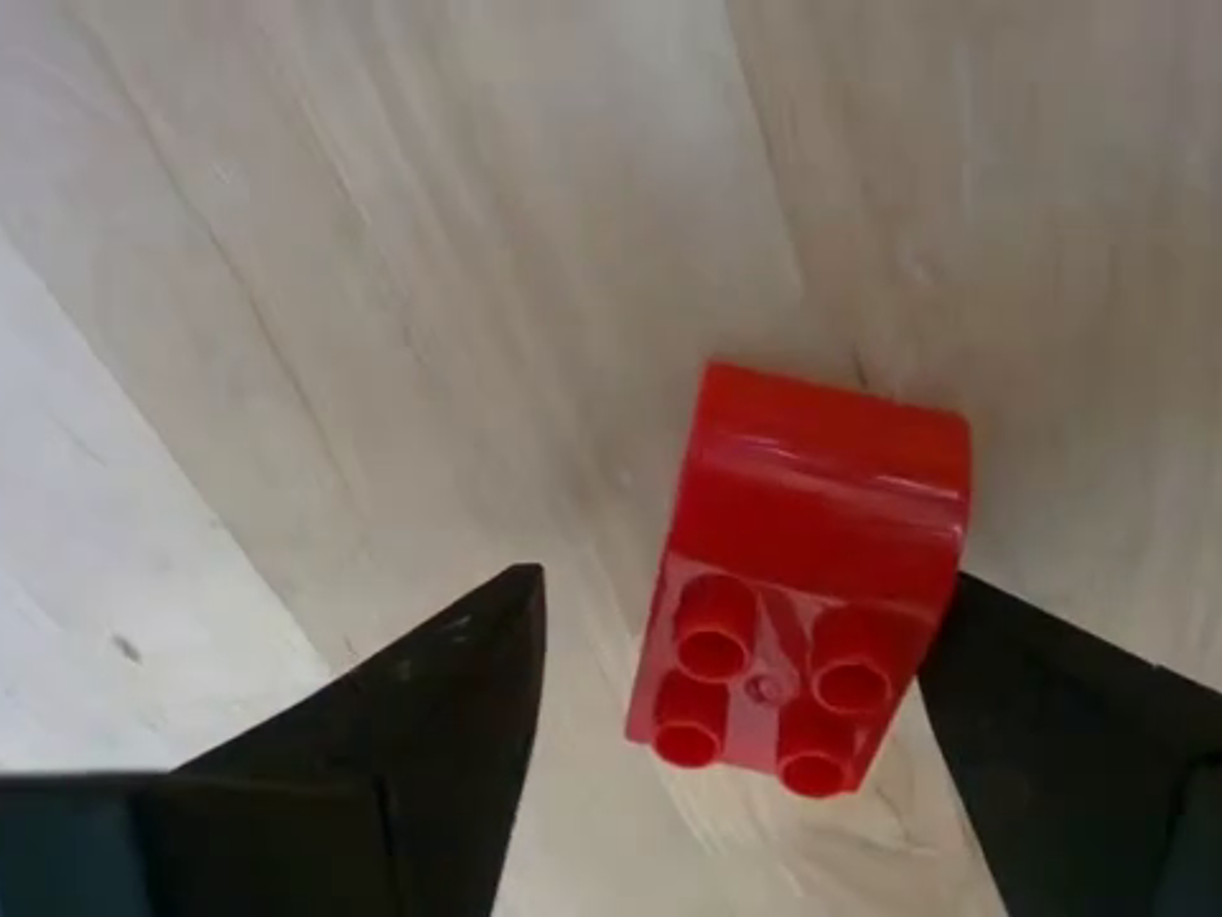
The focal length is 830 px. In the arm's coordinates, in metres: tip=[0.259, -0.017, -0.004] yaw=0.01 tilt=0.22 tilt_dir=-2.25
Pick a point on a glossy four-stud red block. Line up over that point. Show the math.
Glossy four-stud red block: pixel (808, 592)
Where the gripper would land: (739, 610)
Gap right in the image ~ 0.008 m
Gap up in the image ~ 0.014 m
Image right, in the arm's axes = (cos(yaw), sin(yaw)) = (cos(0.01), sin(0.01)) = (1.000, 0.010)
Image up, in the arm's axes = (-sin(yaw), cos(yaw)) = (-0.010, 1.000)
Move = gap right * image right + gap up * image up = 0.008 * (1.000, 0.010) + 0.014 * (-0.010, 1.000) = (0.008, 0.014) m
Goal = tip + move = (0.259, -0.017) + (0.008, 0.014) = (0.267, -0.003) m
Length of the move = sqrt(0.008**2 + 0.014**2) = 0.016 m
Lined up already (within 0.02 m)? 0.016 < 0.02, so yes
